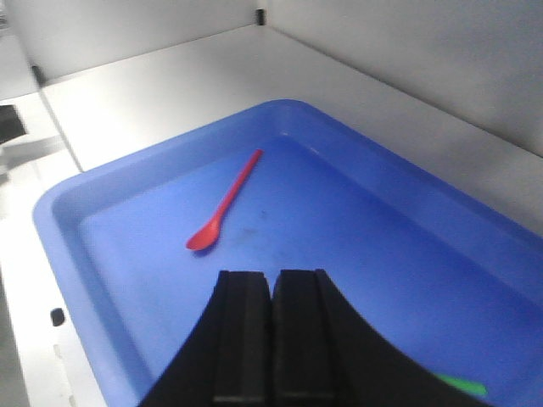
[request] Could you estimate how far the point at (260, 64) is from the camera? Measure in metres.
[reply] 0.60
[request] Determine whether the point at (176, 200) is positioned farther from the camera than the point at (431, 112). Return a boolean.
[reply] False
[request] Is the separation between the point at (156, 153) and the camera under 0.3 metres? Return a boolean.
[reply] False
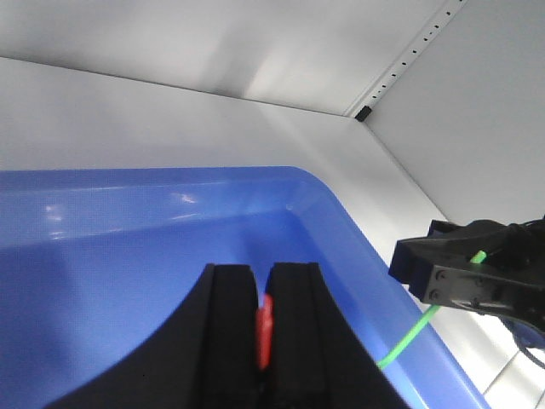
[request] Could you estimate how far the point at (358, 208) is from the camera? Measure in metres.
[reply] 0.45
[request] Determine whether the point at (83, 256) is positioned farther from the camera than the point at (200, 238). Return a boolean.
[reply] False
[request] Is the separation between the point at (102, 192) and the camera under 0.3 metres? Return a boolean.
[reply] True
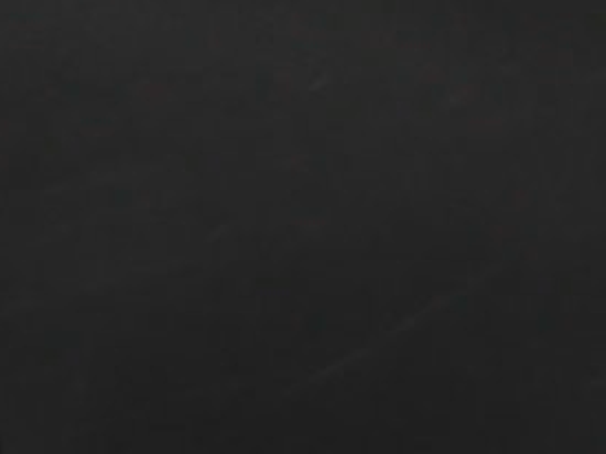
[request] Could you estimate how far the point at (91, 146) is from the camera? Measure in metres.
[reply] 0.52
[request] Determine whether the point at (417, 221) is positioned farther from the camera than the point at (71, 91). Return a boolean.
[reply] False
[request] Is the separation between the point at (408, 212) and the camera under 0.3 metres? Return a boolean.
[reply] False
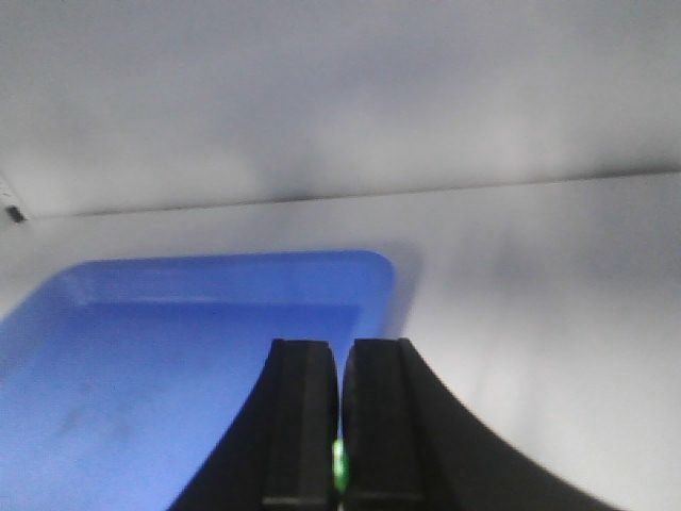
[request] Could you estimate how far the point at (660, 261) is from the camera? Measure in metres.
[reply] 0.31
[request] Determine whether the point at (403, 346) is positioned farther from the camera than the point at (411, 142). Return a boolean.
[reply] False
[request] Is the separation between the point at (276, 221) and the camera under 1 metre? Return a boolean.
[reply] True
